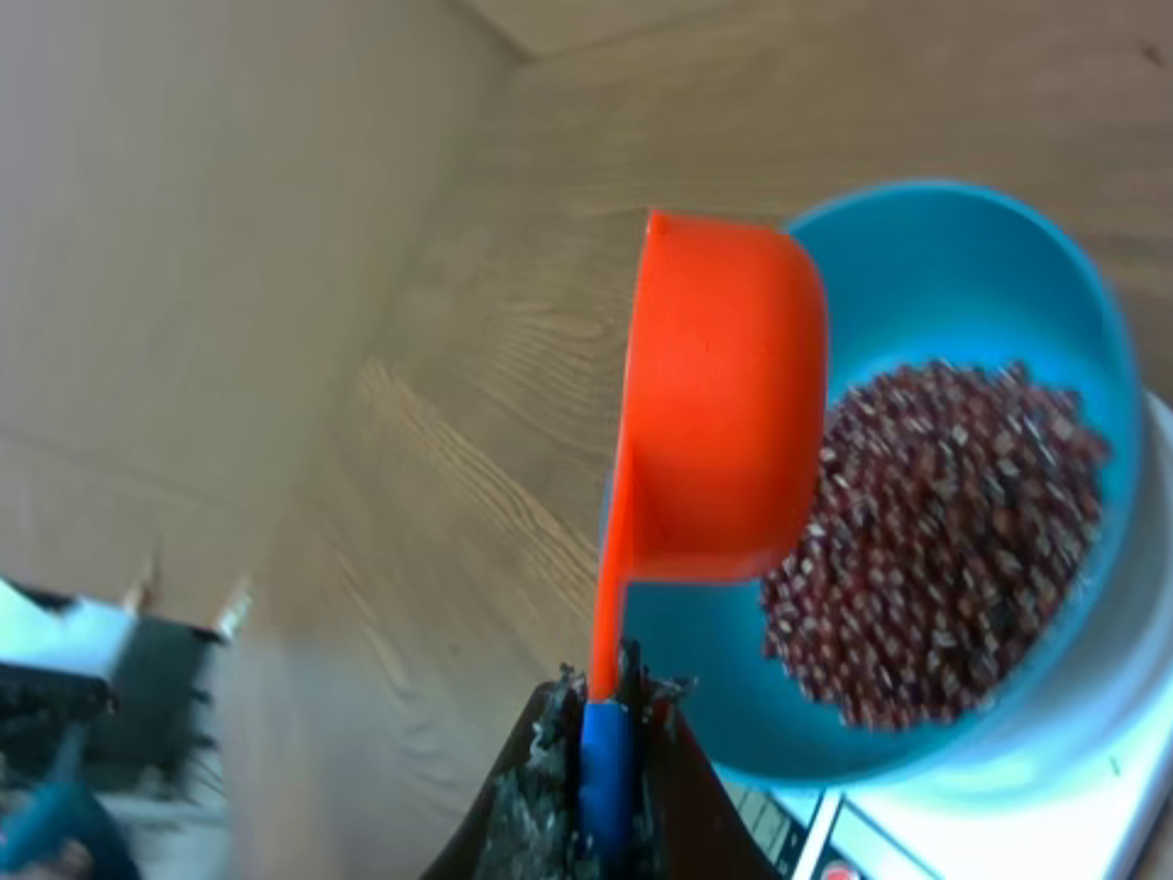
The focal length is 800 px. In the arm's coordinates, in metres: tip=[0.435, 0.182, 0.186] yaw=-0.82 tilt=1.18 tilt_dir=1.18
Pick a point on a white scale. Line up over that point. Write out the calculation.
White scale: pixel (1037, 805)
Where the gripper would land: (1127, 842)
Error right in the picture ~ -0.019 m
Error up in the picture ~ 0.010 m
Picture right, in the arm's axes = (cos(yaw), sin(yaw)) = (cos(-0.82), sin(-0.82)) = (0.682, -0.731)
Picture up, in the arm's axes = (-sin(yaw), cos(yaw)) = (0.731, 0.682)
Move = error right * picture right + error up * picture up = -0.019 * (0.682, -0.731) + 0.010 * (0.731, 0.682) = (-0.006, 0.021) m
Target = tip + move = (0.435, 0.182) + (-0.006, 0.021) = (0.429, 0.203) m
Distance to move = sqrt((-0.006)**2 + 0.021**2) = 0.022 m
Lined up before moving (within 0.02 m)? 0.022 >= 0.02, so no
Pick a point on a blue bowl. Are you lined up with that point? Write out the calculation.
Blue bowl: pixel (961, 282)
Where the gripper would land: (1127, 842)
Error right in the picture ~ 0.013 m, ignoring height (the point only appears left of the landing spot because of the viewpoint)
Error up in the picture ~ 0.148 m
Picture right, in the arm's axes = (cos(yaw), sin(yaw)) = (cos(-0.82), sin(-0.82)) = (0.682, -0.731)
Picture up, in the arm's axes = (-sin(yaw), cos(yaw)) = (0.731, 0.682)
Move = error right * picture right + error up * picture up = 0.013 * (0.682, -0.731) + 0.148 * (0.731, 0.682) = (0.117, 0.091) m
Target = tip + move = (0.435, 0.182) + (0.117, 0.091) = (0.552, 0.273) m
Distance to move = sqrt(0.117**2 + 0.091**2) = 0.148 m
Lined up (within 0.02 m)? 0.148 >= 0.02, so no
